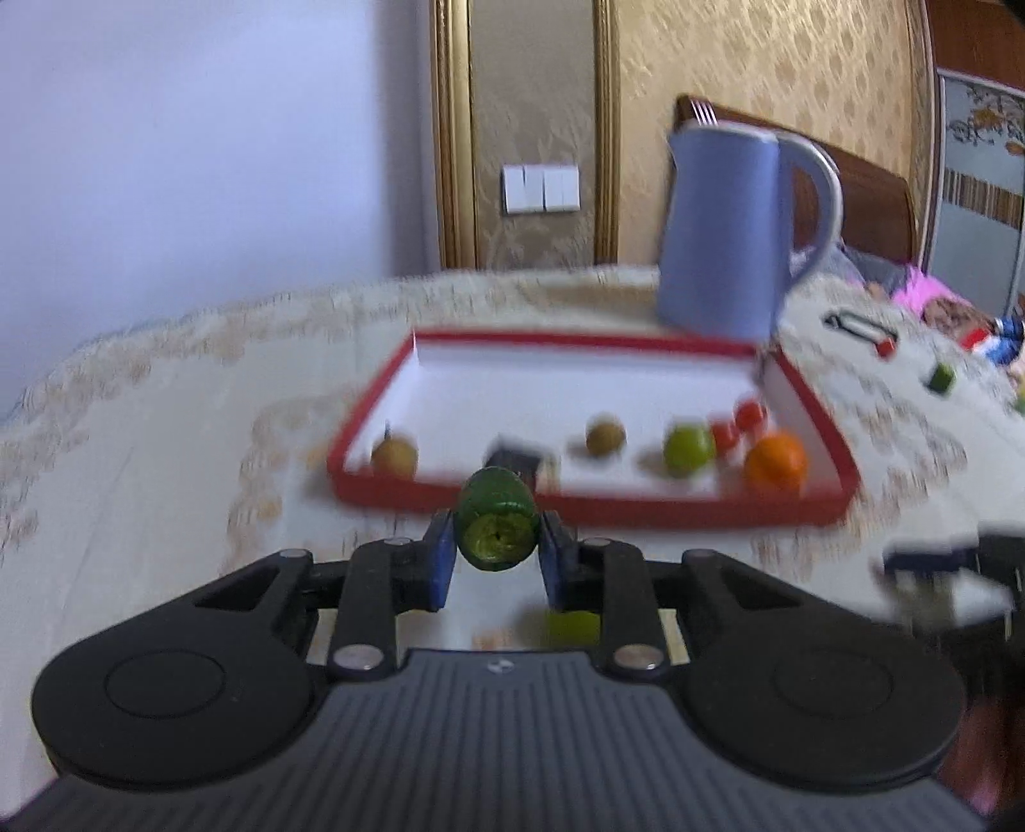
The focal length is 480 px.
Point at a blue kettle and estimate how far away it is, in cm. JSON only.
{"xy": [728, 244], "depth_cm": 41.9}
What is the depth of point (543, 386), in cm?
37.5
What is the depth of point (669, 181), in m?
1.048
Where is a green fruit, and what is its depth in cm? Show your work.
Position in the image: (688, 448)
Edge pixels: (687, 423), (690, 474)
Span in the image = sqrt((690 - 687)^2 + (474 - 423)^2) = 51 px
True span: about 3.1 cm
Depth = focal length * true span / span in the image = 480 * 3.1 / 51 = 29.2 cm
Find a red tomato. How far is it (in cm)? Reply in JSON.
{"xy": [749, 414], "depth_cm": 30.7}
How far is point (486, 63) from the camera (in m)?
0.723
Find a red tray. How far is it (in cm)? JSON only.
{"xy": [453, 391], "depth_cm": 37.4}
